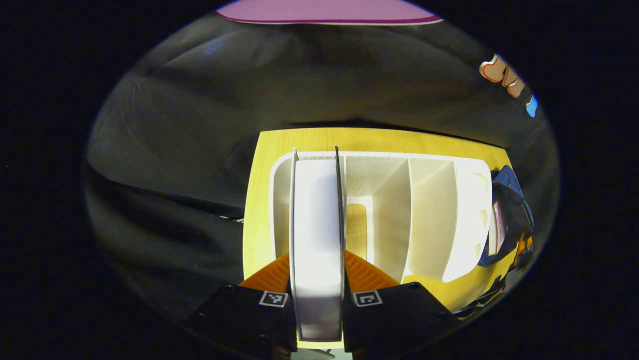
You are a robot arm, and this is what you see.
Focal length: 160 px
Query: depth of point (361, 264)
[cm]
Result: 10.7 cm
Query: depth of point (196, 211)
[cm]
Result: 37.5 cm
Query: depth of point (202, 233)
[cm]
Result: 38.3 cm
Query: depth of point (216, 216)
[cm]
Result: 44.9 cm
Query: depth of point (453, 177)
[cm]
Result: 18.7 cm
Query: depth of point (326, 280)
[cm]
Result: 9.2 cm
